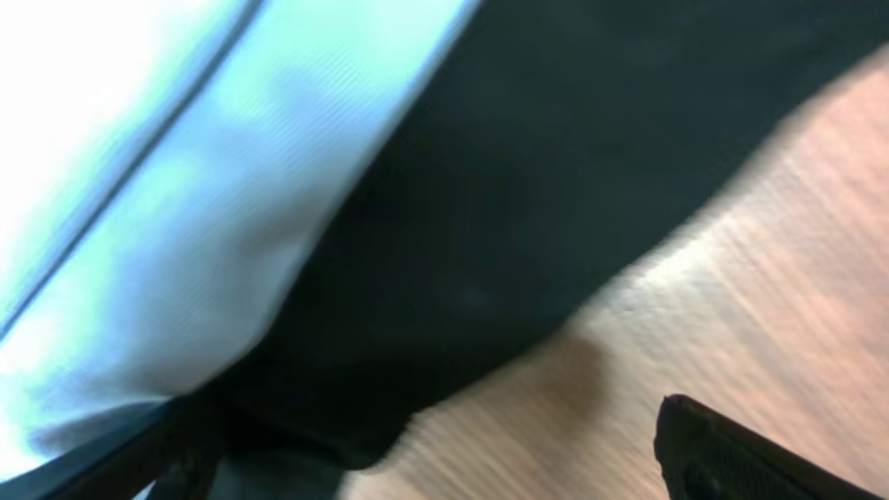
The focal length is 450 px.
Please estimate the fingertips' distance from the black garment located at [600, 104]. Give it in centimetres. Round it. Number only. 7
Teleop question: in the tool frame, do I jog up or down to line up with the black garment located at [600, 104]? up
